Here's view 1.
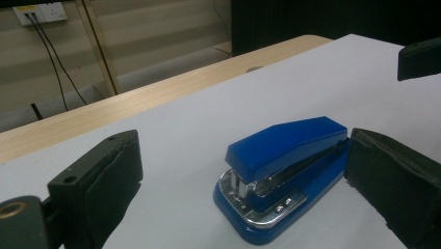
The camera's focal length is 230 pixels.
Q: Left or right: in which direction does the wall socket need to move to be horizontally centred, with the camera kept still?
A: right
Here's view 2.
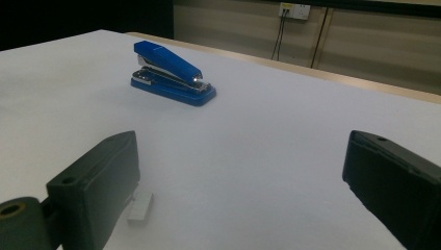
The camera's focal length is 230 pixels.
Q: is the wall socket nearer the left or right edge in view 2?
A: right
